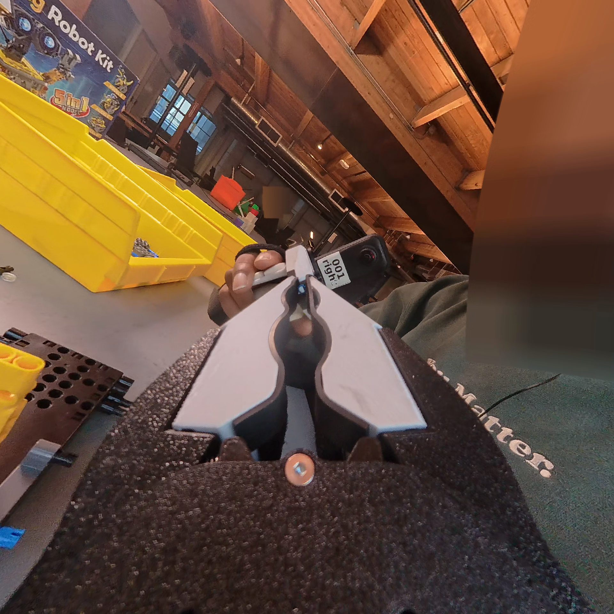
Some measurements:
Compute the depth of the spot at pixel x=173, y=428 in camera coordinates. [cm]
6.4 cm.

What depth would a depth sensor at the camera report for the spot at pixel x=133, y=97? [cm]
441.5 cm.

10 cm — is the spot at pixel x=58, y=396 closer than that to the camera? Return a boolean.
False

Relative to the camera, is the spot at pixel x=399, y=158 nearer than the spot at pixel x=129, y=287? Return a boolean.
False

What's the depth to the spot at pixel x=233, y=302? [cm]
24.5 cm.

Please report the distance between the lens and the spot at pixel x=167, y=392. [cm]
7.2 cm.

